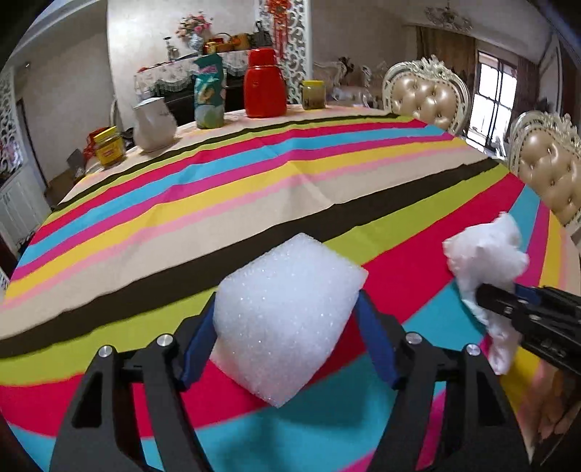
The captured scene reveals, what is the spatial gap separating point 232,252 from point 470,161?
58.9 cm

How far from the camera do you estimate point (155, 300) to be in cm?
17.2

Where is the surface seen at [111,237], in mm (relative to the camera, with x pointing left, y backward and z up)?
(246, -235, 2)

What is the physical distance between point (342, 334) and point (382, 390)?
0.170 ft

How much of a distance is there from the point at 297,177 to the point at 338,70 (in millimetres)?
3551

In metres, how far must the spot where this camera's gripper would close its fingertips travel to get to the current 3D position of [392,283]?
0.10

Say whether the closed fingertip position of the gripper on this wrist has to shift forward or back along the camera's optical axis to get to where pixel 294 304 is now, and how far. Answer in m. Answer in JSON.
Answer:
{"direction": "back", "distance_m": 0.029}

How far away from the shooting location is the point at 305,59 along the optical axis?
1.72m

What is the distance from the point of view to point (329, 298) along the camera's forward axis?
4.17 inches

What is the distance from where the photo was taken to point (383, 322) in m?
0.08

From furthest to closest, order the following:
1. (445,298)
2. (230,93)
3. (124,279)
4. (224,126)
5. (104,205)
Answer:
(230,93) → (224,126) → (104,205) → (124,279) → (445,298)

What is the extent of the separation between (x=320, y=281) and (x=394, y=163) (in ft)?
1.10

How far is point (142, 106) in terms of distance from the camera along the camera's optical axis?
386 millimetres

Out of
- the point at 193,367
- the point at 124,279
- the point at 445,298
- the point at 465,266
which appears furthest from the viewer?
the point at 124,279

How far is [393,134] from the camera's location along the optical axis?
49.3 cm

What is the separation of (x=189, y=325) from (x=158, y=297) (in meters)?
0.12

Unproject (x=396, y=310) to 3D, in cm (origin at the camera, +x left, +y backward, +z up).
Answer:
(-8.6, -16.0, -5.8)

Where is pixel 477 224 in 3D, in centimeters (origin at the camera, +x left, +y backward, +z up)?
(-26.2, -23.2, 2.1)

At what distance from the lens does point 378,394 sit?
0.11 meters

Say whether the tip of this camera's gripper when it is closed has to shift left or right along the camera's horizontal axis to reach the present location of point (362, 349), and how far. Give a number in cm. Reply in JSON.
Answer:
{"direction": "right", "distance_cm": 5.1}

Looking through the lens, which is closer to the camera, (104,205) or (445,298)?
(445,298)

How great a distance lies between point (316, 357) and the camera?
0.284 feet

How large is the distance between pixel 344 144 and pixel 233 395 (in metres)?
0.45

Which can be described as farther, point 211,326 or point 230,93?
point 230,93

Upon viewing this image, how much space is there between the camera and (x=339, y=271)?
0.12 meters

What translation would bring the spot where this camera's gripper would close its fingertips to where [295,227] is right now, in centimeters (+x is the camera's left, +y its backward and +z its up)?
(-0.5, -10.6, 4.7)

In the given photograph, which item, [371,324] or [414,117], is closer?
[371,324]
